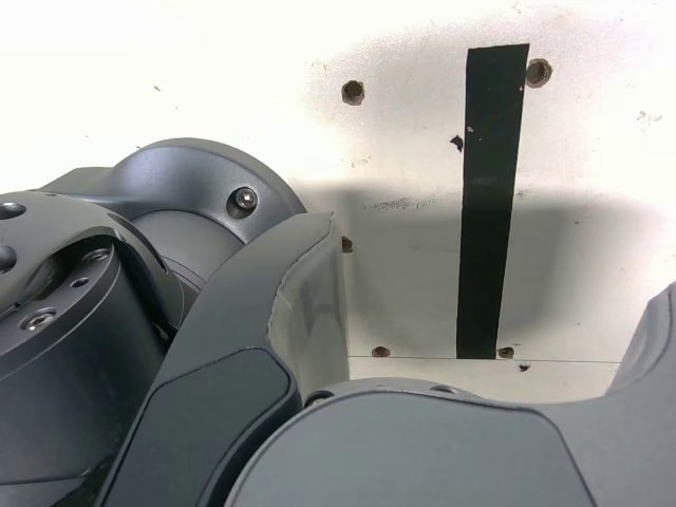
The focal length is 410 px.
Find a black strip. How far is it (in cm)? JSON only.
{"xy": [496, 69], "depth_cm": 14.1}
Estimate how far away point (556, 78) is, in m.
0.140
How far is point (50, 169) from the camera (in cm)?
18.9
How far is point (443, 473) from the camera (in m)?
0.050
